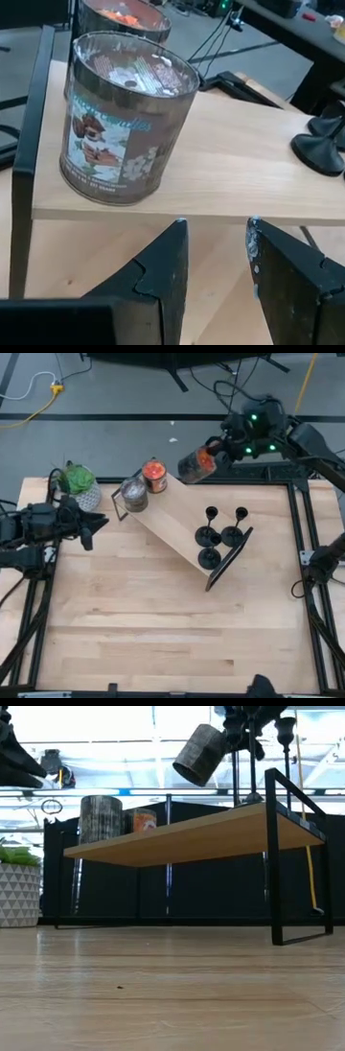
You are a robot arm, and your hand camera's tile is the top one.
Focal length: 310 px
Estimate the sideways and vertical offset of the grey jar at pixel [127, 115] from the gripper's line of sight. No need to be exact.
Answer: Jog 4 centimetres to the left and 3 centimetres up.
how far ahead along the gripper direction is the grey jar at pixel [127, 115]
No need to be exact.
Answer: Approx. 7 centimetres.
